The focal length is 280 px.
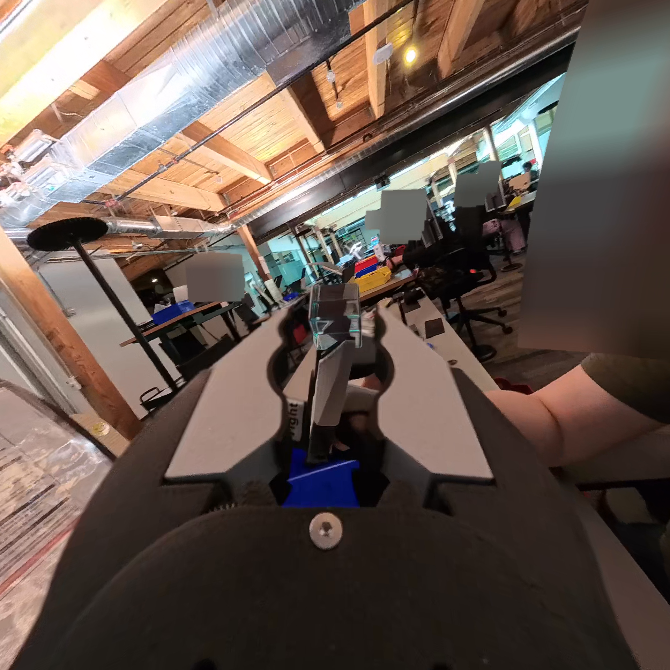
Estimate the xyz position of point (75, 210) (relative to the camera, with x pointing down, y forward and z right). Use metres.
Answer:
(-1.750, 3.943, -3.640)

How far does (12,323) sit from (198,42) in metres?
4.039

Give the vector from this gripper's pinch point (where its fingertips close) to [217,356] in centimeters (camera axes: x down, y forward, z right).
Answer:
(11.0, 112.4, -53.3)

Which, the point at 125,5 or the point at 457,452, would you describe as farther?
the point at 125,5

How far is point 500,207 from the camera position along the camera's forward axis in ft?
11.687

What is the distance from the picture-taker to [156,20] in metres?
2.352

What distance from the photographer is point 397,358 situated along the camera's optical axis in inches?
3.85

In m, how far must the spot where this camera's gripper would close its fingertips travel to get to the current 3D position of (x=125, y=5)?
2.683

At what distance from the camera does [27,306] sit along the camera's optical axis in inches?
92.22

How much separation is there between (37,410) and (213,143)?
4.671 meters

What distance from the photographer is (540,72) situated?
4.977 meters

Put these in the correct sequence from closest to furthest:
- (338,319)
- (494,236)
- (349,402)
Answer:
(338,319)
(349,402)
(494,236)

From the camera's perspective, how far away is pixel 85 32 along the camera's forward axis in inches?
65.44

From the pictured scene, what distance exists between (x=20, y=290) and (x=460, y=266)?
3.591 metres

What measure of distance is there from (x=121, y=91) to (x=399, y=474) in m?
3.150

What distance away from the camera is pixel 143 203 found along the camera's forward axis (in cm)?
456.6

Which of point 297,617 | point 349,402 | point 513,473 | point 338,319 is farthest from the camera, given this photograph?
point 349,402

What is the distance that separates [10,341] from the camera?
11.692 ft

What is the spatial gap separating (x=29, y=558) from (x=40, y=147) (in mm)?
3186

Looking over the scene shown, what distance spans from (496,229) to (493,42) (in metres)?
3.516

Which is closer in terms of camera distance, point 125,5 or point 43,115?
point 125,5

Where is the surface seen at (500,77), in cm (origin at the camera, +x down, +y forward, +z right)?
(-439.8, 480.4, 283.5)

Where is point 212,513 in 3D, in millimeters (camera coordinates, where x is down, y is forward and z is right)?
(34, 53, -23)

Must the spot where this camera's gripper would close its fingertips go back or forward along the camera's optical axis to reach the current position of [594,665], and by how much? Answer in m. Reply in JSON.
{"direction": "back", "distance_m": 0.115}

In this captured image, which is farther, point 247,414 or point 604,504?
point 604,504

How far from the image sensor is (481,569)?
0.045 metres

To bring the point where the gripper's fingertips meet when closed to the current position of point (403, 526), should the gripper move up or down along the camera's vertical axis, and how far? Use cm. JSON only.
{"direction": "down", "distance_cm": 4.9}
